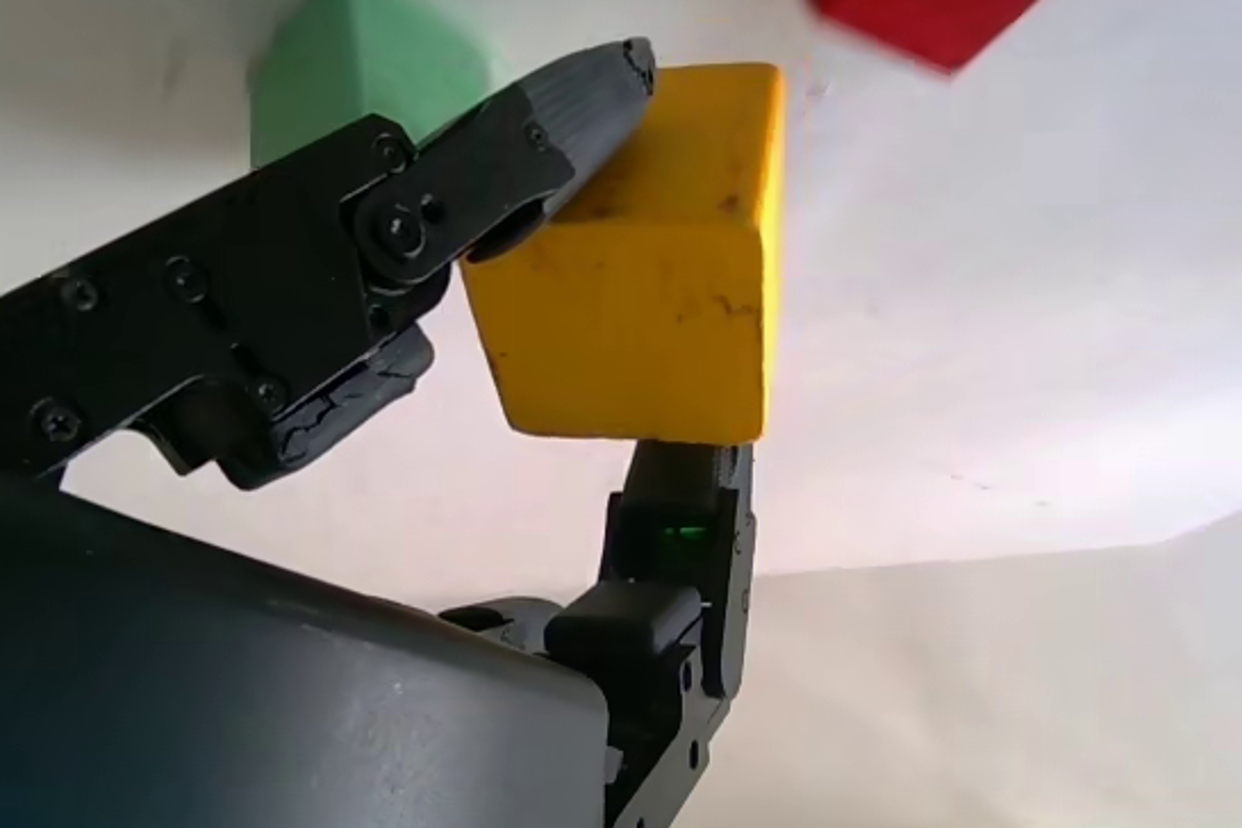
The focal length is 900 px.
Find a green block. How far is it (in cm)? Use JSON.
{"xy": [365, 48], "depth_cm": 19.8}
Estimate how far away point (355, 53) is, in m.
0.195
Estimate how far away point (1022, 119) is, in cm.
28.7
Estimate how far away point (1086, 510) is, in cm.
71.6
